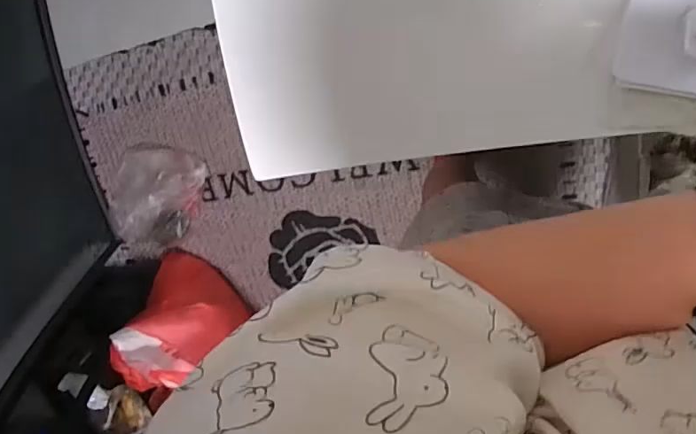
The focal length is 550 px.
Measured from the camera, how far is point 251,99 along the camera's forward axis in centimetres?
41.3

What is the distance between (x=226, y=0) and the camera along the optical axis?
37.5 cm

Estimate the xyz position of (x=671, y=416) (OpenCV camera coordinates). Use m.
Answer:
(0.118, 0.079, 0.170)

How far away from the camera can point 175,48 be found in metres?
1.26

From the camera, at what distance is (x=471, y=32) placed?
34.9 centimetres

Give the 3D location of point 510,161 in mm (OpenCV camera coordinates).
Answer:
(365, -126, 1185)

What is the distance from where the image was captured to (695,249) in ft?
0.67

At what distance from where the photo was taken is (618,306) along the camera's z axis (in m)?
0.21

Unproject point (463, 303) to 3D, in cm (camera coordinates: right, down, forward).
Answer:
(4.1, 3.1, 19.2)

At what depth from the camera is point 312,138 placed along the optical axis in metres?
0.42

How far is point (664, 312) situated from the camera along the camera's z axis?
20.6cm

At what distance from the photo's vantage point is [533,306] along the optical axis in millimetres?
222
